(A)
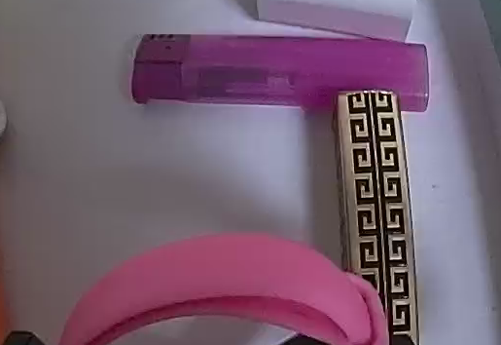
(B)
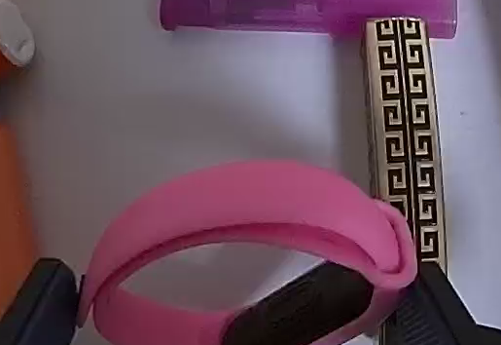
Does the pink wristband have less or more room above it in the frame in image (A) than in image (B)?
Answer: more
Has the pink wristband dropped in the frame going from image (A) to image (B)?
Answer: no
